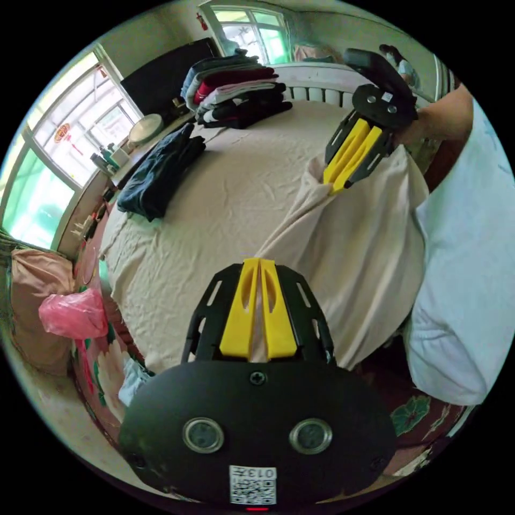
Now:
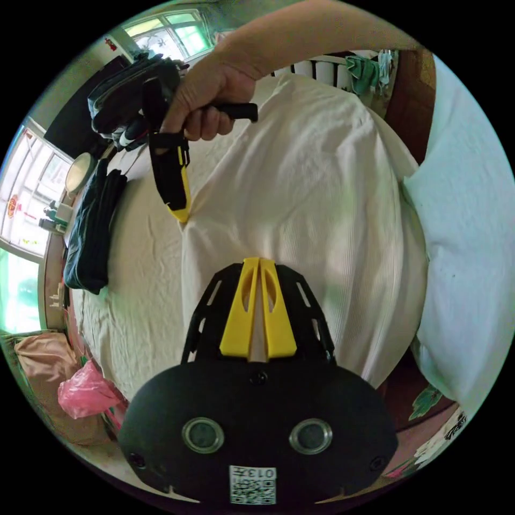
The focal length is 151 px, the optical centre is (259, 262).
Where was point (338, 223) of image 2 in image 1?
[363, 219]
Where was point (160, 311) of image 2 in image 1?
[215, 243]
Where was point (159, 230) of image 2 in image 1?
[234, 190]
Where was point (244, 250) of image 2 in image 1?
[300, 217]
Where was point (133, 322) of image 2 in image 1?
[180, 249]
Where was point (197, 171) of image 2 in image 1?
[274, 162]
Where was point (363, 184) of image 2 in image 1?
[385, 203]
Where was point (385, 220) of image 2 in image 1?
[394, 227]
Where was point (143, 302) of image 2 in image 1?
[200, 234]
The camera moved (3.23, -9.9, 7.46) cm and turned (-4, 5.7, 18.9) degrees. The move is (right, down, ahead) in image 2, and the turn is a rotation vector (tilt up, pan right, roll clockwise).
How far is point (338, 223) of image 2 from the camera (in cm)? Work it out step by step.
Same point in image 1: (363, 219)
Lens distortion: too large to triangulate
Depth ~ 16.1 cm
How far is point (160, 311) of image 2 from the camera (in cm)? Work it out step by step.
Same point in image 1: (215, 243)
Lens distortion: too large to triangulate
Depth ~ 20.0 cm
